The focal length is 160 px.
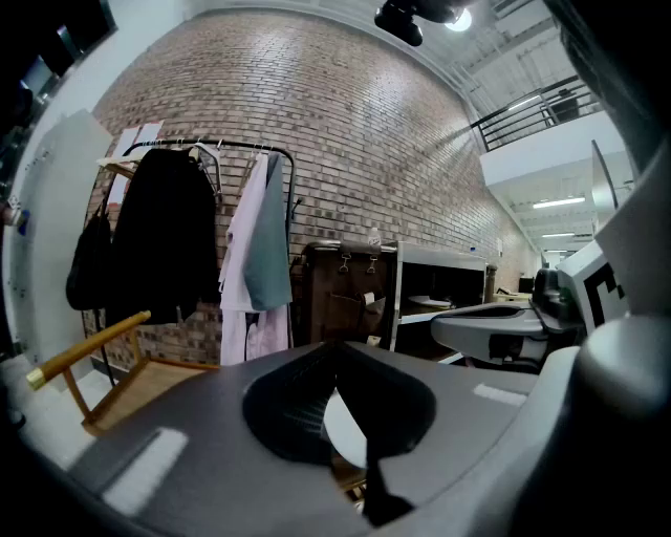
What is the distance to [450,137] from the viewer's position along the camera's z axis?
158.7 centimetres

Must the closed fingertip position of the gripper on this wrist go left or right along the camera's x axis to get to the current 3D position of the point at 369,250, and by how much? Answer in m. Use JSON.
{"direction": "right", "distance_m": 0.109}

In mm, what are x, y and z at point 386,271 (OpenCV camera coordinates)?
(198, 19, 601)

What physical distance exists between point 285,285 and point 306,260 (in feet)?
0.609

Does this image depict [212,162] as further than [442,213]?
No

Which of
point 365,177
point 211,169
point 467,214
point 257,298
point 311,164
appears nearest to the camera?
point 257,298

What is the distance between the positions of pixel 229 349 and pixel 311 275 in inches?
16.53

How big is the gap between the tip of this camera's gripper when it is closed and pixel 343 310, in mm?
420

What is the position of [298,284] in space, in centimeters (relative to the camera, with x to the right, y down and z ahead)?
(-21.0, 10.5, 87.2)

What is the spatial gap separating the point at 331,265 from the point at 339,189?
67.8 cm

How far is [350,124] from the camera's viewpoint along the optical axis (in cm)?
101.9

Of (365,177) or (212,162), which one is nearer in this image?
(212,162)

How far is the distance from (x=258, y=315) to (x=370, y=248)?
1.534 feet

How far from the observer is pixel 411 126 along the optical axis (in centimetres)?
128.5

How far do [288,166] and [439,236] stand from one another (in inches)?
56.23

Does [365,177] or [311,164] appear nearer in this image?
[311,164]

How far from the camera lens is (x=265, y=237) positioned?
41.5cm

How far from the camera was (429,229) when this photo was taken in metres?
1.299

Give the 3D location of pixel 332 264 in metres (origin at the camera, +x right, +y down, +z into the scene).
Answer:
(-0.010, -0.005, 0.541)

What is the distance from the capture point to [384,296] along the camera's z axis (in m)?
0.585

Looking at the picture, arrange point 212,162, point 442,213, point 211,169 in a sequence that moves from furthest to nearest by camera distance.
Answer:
point 442,213 → point 211,169 → point 212,162

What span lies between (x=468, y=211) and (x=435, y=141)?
3.166 ft

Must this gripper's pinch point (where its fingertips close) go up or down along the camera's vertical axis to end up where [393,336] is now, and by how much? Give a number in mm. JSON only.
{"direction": "down", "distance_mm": 215}

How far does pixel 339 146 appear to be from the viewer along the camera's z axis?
0.986 meters

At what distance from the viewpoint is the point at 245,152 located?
77.1 centimetres

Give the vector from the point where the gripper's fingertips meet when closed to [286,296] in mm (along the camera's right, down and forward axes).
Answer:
(-152, 36, 342)

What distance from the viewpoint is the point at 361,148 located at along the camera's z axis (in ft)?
3.447
